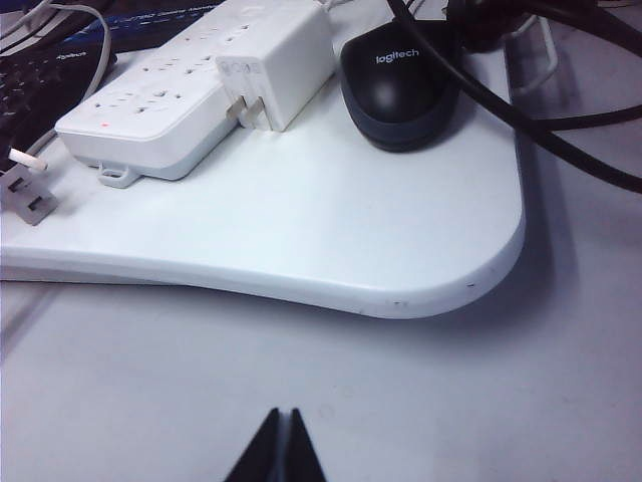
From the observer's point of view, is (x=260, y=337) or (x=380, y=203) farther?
(x=260, y=337)

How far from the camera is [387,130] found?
8.32 inches

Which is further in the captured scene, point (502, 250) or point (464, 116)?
point (464, 116)

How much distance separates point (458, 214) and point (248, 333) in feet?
0.389

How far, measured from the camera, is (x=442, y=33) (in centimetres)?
23.6

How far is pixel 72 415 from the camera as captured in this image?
0.706 ft

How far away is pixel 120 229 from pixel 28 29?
0.484 metres

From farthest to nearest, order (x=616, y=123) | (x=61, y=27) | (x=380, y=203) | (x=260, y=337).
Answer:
(x=61, y=27), (x=616, y=123), (x=260, y=337), (x=380, y=203)

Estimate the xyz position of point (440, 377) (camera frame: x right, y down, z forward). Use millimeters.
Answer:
(49, 59, 197)

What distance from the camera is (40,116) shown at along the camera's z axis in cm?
32.1

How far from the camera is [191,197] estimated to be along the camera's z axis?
23.2 cm

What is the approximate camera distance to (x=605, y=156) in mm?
275

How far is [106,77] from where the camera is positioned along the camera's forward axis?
1.243 feet

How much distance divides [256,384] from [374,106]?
0.139 metres

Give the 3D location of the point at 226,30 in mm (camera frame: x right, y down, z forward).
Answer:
(-68, -141, 311)

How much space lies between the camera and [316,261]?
0.599 feet

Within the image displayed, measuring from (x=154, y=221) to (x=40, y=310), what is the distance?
106mm
